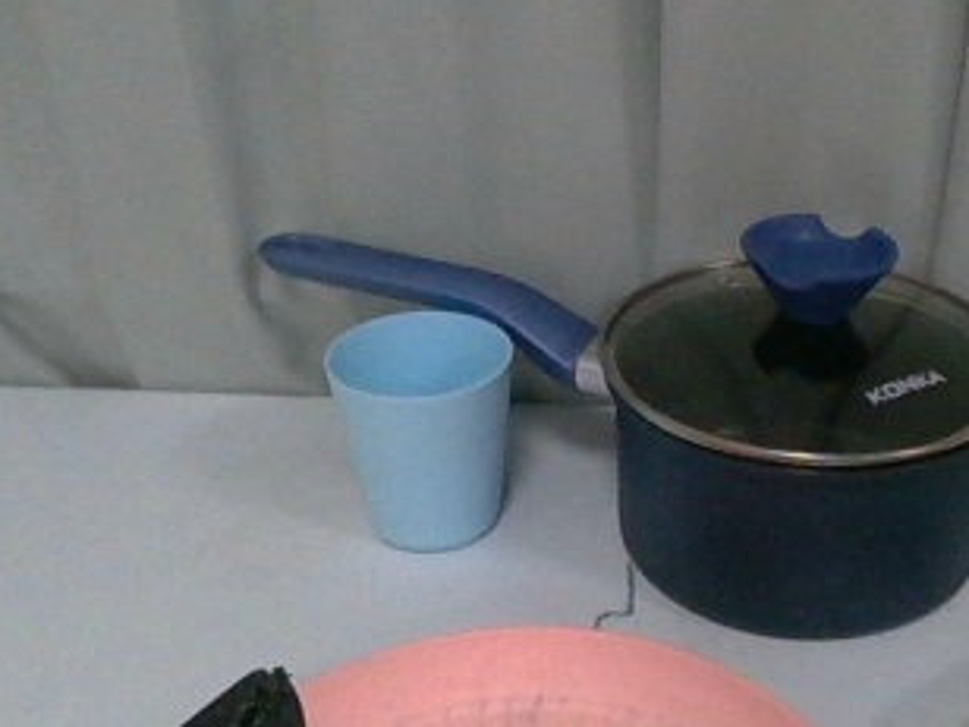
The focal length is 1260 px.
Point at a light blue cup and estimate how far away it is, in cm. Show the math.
Pixel: (454, 454)
Edge pixels: (418, 313), (418, 549)
Size in pixels = 549 - 313 = 236 px
Physical size ≈ 10.3 cm
Depth = focal length * physical size / size in pixels = 1260 * 10.3 / 236 = 55.0 cm
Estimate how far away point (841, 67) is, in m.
0.534
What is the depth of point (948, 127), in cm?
55.0
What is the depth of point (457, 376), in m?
0.557
